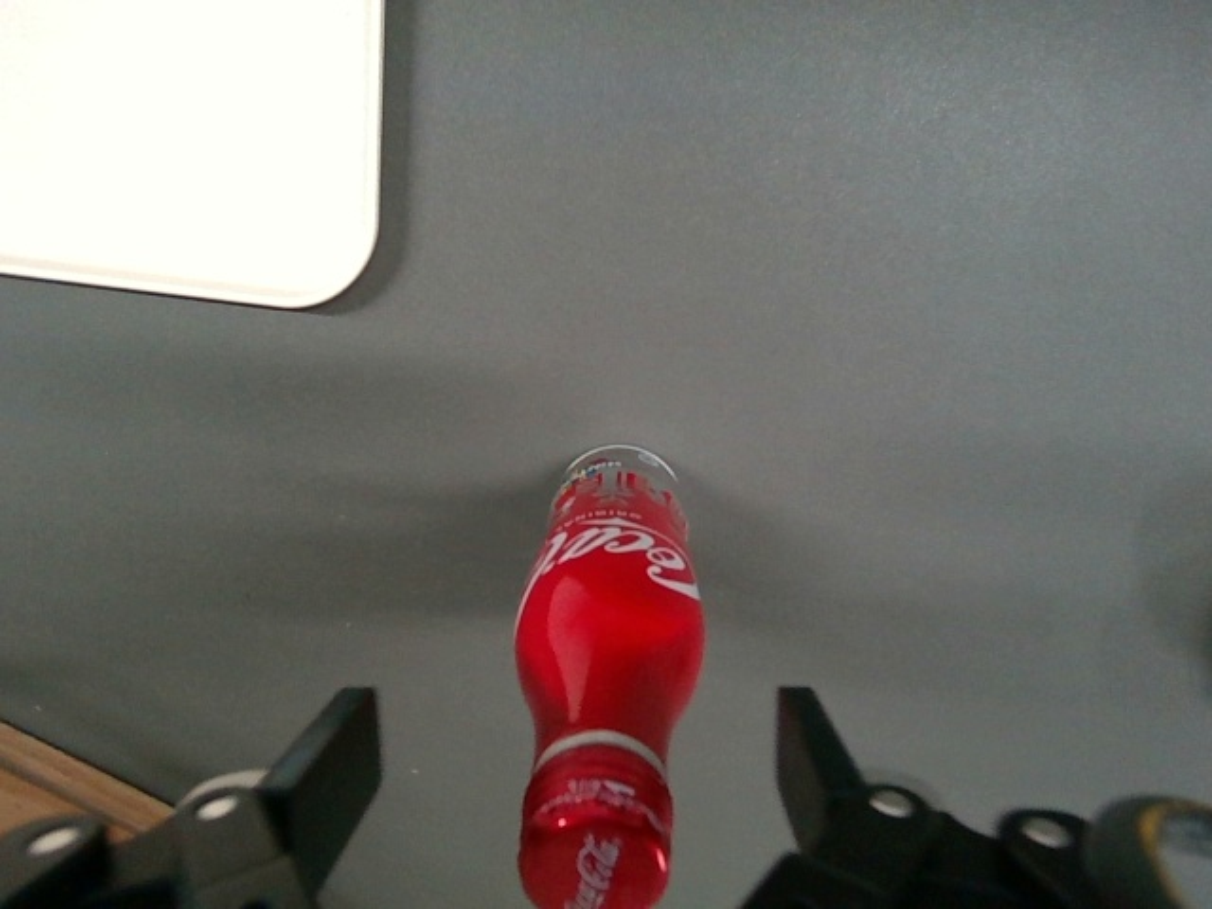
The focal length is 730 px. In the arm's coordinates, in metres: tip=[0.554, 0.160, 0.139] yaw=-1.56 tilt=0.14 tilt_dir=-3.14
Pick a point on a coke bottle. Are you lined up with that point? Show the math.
Coke bottle: pixel (606, 675)
Where the gripper would land: (569, 705)
Offset right in the picture ≈ 0.008 m
Offset up in the picture ≈ 0.004 m
Picture right, in the arm's axes = (cos(yaw), sin(yaw)) = (cos(-1.56), sin(-1.56)) = (0.011, -1.000)
Picture up, in the arm's axes = (-sin(yaw), cos(yaw)) = (1.000, 0.011)
Move = offset right · picture right + offset up · picture up = 0.008 · (0.011, -1.000) + 0.004 · (1.000, 0.011) = (0.004, -0.008) m
Target = tip + move = (0.554, 0.160) + (0.004, -0.008) = (0.558, 0.152) m
Length of the move = √(0.004² + (-0.008)²) = 0.009 m
Lined up (within 0.02 m)? 0.009 < 0.02, so yes
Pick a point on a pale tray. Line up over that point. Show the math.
Pale tray: pixel (211, 154)
Where the gripper would land: (569, 705)
Offset right in the picture ≈ -0.132 m
Offset up in the picture ≈ 0.131 m
Picture right, in the arm's axes = (cos(yaw), sin(yaw)) = (cos(-1.56), sin(-1.56)) = (0.011, -1.000)
Picture up, in the arm's axes = (-sin(yaw), cos(yaw)) = (1.000, 0.011)
Move = offset right · picture right + offset up · picture up = -0.132 · (0.011, -1.000) + 0.131 · (1.000, 0.011) = (0.130, 0.133) m
Target = tip + move = (0.554, 0.160) + (0.130, 0.133) = (0.684, 0.293) m
Length of the move = √(0.130² + 0.133²) = 0.186 m
Already lined up (within 0.02 m)? 0.186 ≥ 0.02, so no
